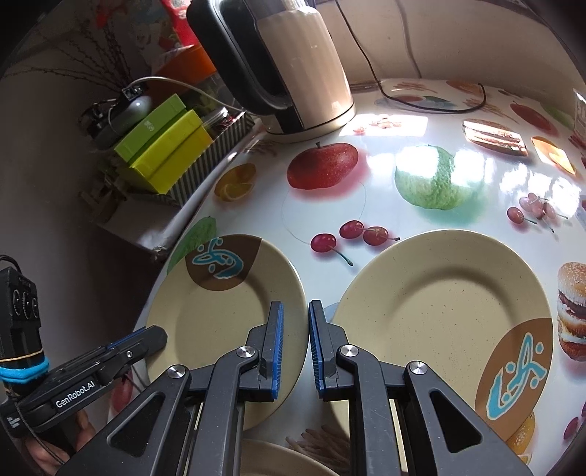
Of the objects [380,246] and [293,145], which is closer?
[380,246]

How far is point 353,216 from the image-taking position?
181 mm

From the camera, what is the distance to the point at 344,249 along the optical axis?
0.169 metres

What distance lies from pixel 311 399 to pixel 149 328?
13.0 centimetres

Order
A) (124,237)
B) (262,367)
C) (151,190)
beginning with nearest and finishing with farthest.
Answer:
(262,367) → (151,190) → (124,237)

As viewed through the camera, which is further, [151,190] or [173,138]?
[151,190]

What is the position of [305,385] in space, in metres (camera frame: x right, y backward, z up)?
(0.008, -0.126, -0.088)

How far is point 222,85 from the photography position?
367mm

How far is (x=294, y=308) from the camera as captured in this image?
0.402ft

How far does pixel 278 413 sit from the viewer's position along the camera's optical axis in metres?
0.121

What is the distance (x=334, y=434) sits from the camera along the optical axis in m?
0.101

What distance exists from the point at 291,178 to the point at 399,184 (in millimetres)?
115

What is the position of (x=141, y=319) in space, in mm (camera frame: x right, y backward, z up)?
(-190, -226, -89)

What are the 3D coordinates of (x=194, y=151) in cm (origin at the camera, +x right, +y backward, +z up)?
(-17.6, -34.9, 17.4)

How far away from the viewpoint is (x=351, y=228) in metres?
0.176

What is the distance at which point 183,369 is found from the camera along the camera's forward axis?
0.064 metres

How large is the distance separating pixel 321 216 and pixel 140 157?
31.2 cm

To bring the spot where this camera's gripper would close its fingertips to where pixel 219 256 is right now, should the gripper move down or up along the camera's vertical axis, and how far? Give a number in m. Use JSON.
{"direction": "up", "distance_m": 0.031}

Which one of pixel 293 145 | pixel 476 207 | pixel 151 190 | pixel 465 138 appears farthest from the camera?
pixel 151 190

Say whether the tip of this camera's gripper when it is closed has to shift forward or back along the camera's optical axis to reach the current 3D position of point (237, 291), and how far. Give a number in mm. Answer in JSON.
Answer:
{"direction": "forward", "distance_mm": 27}

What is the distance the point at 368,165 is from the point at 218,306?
7.41 inches

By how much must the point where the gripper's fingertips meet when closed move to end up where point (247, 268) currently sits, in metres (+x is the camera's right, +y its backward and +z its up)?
(-0.033, -0.029, 0.023)

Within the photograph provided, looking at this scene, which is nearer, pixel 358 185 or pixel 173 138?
pixel 358 185

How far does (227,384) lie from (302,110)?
0.927 ft

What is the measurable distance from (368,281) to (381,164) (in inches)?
5.24

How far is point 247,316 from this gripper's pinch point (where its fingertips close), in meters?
0.035

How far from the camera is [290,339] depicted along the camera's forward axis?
4.52 inches
